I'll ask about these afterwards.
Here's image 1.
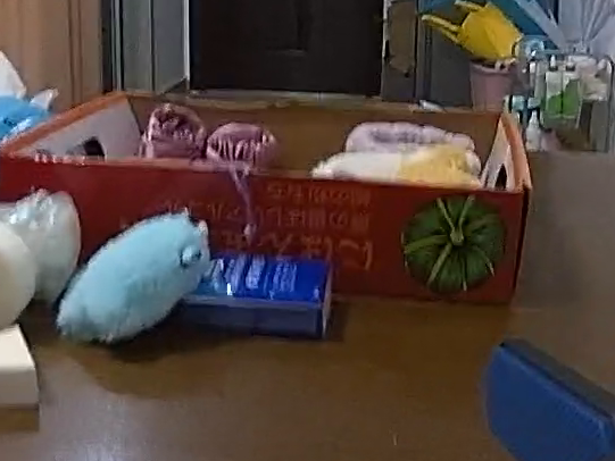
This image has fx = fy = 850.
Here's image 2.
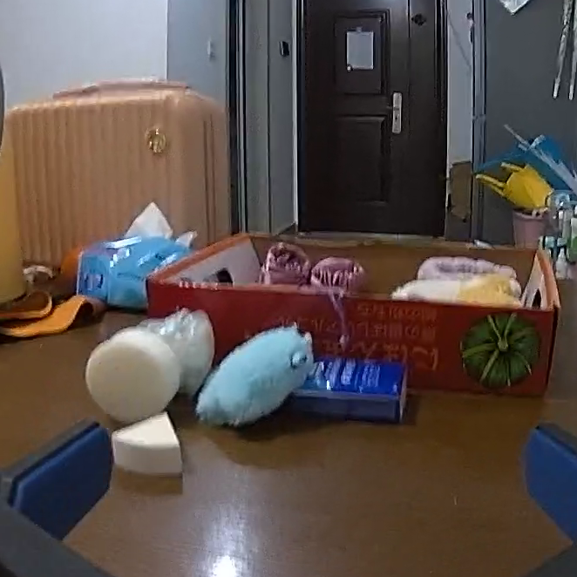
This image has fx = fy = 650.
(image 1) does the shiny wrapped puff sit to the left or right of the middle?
Left
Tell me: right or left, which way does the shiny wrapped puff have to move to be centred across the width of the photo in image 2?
Right
